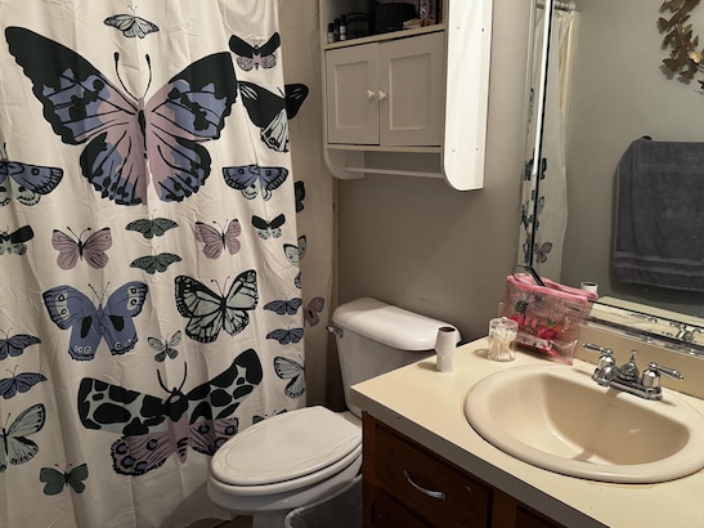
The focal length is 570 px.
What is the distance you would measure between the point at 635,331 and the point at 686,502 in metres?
0.50

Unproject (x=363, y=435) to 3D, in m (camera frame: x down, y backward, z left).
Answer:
(0.39, -1.27, -0.03)

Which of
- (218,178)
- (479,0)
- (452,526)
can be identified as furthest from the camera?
(218,178)

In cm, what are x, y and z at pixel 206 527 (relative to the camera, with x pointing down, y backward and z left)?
(94, -203, 52)

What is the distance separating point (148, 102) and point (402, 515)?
127cm

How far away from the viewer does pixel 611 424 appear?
1183 millimetres

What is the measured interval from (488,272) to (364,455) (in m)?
0.65

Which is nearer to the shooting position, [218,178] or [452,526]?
[452,526]

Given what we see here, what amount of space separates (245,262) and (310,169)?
0.42 m

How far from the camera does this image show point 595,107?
1.33 metres

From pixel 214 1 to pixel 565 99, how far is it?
1.02 meters

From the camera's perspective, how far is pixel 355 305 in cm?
192

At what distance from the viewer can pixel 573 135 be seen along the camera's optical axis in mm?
1379

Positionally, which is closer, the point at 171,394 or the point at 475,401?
the point at 475,401

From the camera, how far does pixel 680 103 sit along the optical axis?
3.85 ft

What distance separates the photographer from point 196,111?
1687 millimetres

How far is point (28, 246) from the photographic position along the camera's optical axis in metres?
1.52

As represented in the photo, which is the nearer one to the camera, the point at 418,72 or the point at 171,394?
the point at 418,72

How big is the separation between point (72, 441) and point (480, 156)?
1.41 m

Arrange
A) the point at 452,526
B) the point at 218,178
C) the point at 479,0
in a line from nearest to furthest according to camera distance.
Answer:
the point at 452,526
the point at 479,0
the point at 218,178

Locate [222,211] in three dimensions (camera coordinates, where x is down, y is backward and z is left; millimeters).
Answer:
(-159, -1773, 399)

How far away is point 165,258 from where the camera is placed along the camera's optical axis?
67.7 inches

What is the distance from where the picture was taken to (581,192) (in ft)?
4.53
